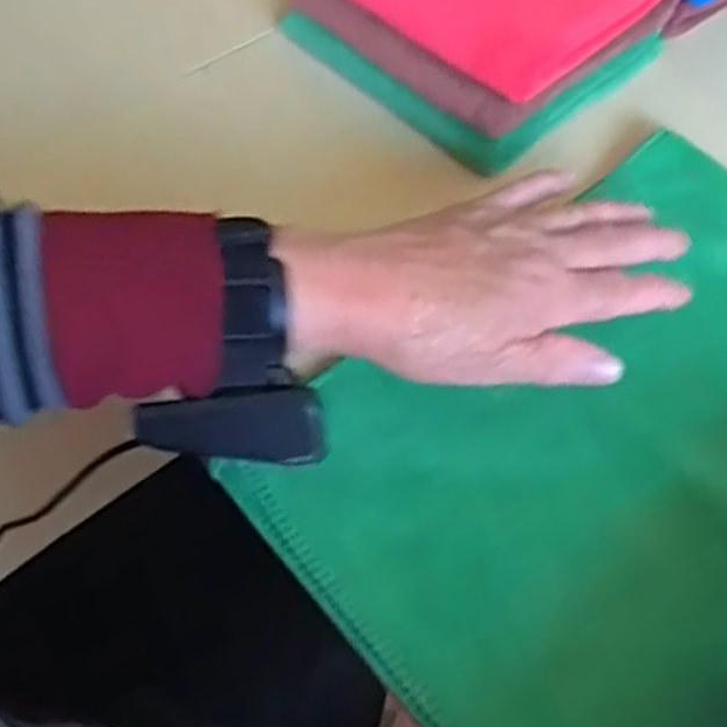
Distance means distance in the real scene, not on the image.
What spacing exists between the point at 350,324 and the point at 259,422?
5.0cm

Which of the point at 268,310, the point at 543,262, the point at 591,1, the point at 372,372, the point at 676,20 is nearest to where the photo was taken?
the point at 268,310

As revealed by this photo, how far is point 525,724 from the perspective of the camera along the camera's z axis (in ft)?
1.158

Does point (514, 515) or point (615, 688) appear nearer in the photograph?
point (615, 688)

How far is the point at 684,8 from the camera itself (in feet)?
1.840

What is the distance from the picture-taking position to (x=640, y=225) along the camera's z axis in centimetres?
42.4

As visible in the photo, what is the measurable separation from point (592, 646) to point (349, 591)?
0.098 meters

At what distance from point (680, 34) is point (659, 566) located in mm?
361

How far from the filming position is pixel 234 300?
0.348 meters

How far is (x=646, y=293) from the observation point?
1.323ft

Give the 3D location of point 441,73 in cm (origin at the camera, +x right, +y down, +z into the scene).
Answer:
(4.1, -15.2, 48.2)

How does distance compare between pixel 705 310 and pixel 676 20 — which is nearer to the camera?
pixel 705 310

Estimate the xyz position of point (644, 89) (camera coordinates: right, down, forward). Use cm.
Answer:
(17.3, -16.9, 55.7)

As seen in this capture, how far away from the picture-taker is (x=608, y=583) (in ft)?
1.246

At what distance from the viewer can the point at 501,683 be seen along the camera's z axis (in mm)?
360

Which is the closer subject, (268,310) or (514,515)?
(268,310)

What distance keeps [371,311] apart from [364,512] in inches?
3.65

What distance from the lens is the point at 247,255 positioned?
0.349 metres

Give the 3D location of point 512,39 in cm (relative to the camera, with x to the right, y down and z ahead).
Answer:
(7.7, -16.7, 47.1)

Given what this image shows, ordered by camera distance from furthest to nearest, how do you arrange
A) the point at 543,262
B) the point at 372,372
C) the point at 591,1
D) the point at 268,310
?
1. the point at 591,1
2. the point at 372,372
3. the point at 543,262
4. the point at 268,310

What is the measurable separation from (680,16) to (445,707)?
437 mm

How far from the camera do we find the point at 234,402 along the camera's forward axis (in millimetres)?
362

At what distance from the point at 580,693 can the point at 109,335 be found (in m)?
0.221
